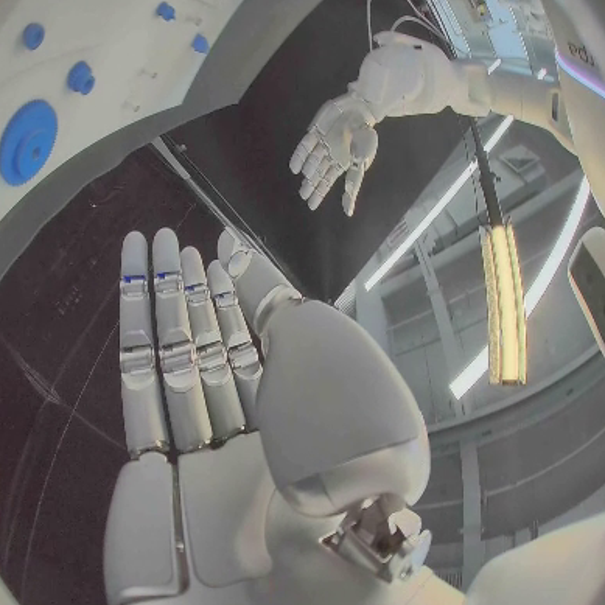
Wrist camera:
* **3D distance between the point at column 436, row 305 and the point at column 444, row 241:** 3.1 ft
* **3D distance between the point at column 465, row 304 and the point at column 450, row 251:** 2.1 ft
* **3D distance between the point at column 221, row 210 and the point at column 444, row 314:** 7.7 ft
* **depth at the point at column 465, row 304:** 7.7 ft
* **distance camera to the point at column 221, row 210:** 3.1 ft
* **distant one of the point at column 450, row 251, the point at column 395, row 143:** the point at column 450, row 251
* **estimated depth of the point at column 444, row 314:** 6.9 ft
